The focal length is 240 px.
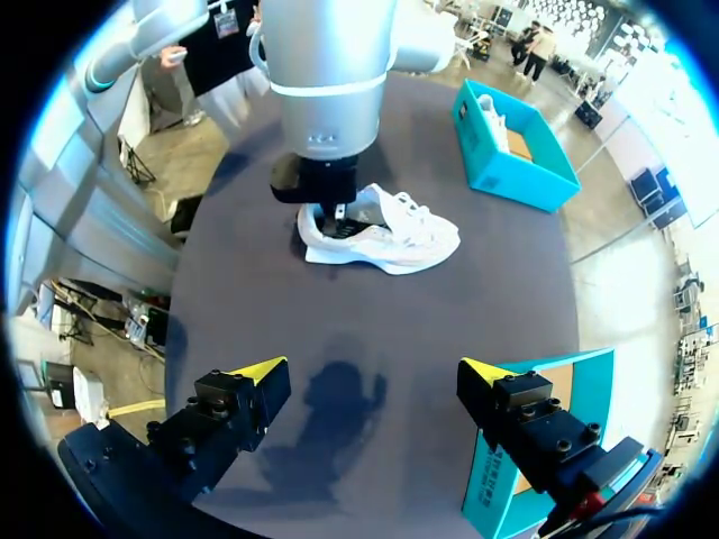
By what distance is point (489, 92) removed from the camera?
52.0 centimetres

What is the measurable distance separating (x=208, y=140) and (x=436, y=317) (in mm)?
2202

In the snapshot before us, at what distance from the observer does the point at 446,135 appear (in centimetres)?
57.7

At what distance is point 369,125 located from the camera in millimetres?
178

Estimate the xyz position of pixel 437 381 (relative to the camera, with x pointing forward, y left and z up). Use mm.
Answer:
(383, -111, -188)

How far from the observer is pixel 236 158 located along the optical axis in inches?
18.73

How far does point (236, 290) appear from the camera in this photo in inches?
15.27

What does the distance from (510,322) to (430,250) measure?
23.8cm

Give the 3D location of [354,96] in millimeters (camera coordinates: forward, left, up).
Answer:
(140, 16, 135)

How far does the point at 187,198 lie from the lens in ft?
2.785

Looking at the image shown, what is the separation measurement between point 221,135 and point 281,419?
212.6cm

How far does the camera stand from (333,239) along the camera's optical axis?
350 mm

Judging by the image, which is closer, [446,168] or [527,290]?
[527,290]

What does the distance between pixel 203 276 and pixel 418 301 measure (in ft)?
1.397

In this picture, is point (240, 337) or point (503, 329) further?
point (503, 329)

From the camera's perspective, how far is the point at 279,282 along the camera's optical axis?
15.86 inches

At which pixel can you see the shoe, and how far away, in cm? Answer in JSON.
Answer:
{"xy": [403, 238], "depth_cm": 36.1}

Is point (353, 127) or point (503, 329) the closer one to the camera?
point (353, 127)
